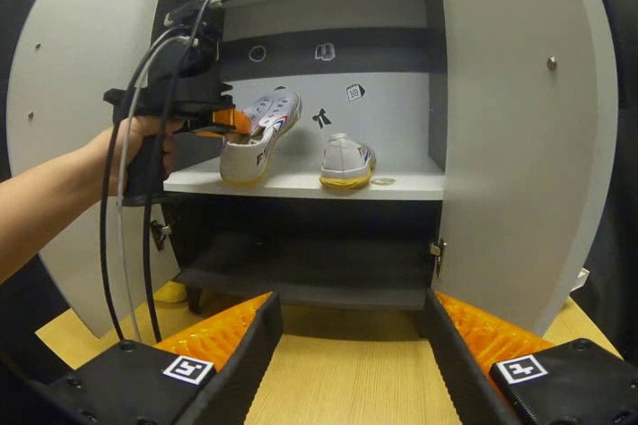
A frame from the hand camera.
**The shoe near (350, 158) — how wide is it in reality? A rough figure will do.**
0.07 metres

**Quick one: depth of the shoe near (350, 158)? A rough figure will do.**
0.37 metres

